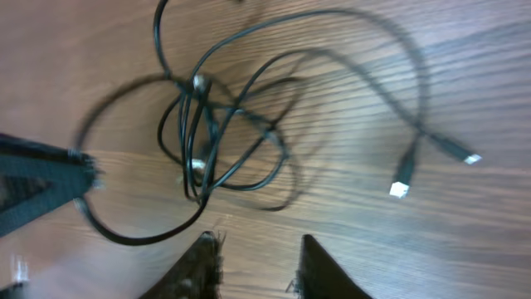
> Would you say the small dark connector at (449, 145) is left or right of the gripper?
right
> Give the along-axis distance from the fingertip plane to the small dark connector at (449, 145). Answer in mm. A rough figure will do. Don't use digits.
one hundred fifty-three millimetres
